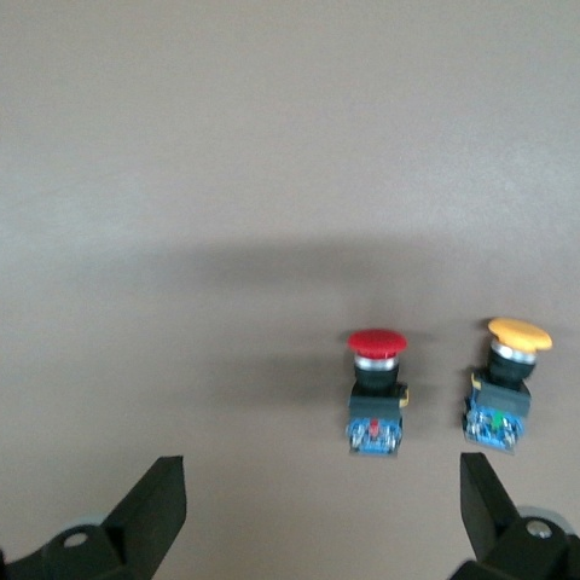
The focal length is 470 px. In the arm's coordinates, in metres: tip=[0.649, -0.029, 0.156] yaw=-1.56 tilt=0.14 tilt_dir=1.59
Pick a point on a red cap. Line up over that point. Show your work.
Red cap: pixel (376, 343)
Where the gripper would land: (363, 361)
Error right in the image: about 0.008 m
Error up in the image: about 0.011 m
Image right, in the arm's axes = (cos(yaw), sin(yaw)) = (cos(-1.56), sin(-1.56)) = (0.011, -1.000)
Image up, in the arm's axes = (-sin(yaw), cos(yaw)) = (1.000, 0.011)
Move = error right * image right + error up * image up = 0.008 * (0.011, -1.000) + 0.011 * (1.000, 0.011) = (0.011, -0.008) m
Target = tip + move = (0.649, -0.029) + (0.011, -0.008) = (0.660, -0.037) m
Length of the move = sqrt(0.011^2 + (-0.008)^2) = 0.014 m
Lined up before the move (within 0.02 m)? 0.014 < 0.02, so yes
